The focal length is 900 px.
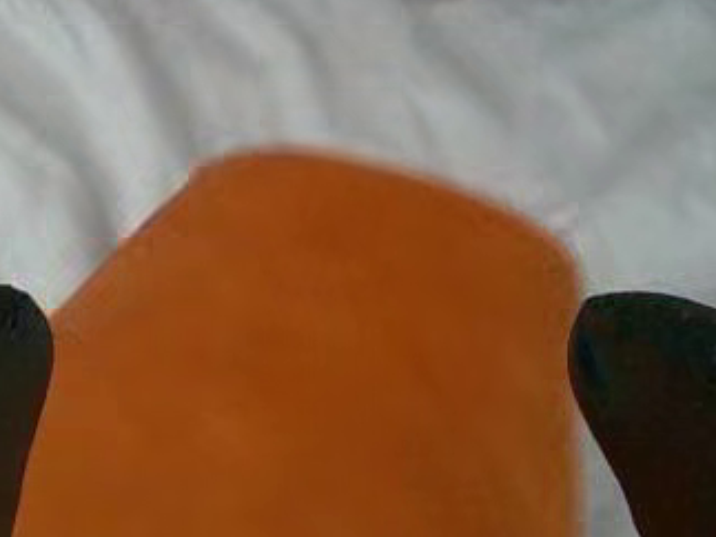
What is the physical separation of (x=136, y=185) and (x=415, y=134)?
209mm

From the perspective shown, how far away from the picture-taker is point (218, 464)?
24.1 cm

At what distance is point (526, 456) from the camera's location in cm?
30.5

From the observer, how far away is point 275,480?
0.790 feet

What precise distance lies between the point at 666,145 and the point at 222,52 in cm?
36.4

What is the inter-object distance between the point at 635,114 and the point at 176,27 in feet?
1.310

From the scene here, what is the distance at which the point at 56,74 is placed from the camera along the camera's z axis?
0.718m

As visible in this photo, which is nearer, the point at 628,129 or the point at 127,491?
the point at 127,491

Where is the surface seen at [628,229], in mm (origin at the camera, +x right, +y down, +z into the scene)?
(168, -24, 582)

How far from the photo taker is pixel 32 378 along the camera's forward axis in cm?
9.5

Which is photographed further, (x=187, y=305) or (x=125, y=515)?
(x=187, y=305)

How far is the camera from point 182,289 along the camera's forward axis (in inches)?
13.18

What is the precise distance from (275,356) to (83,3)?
635mm

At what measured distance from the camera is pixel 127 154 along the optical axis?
62.9cm

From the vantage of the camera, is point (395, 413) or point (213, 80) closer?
point (395, 413)

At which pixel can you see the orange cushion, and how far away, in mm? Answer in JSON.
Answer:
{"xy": [304, 407], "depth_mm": 271}

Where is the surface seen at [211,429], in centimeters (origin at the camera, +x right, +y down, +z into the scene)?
(-4.2, 4.6, 25.4)

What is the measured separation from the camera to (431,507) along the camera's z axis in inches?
10.05
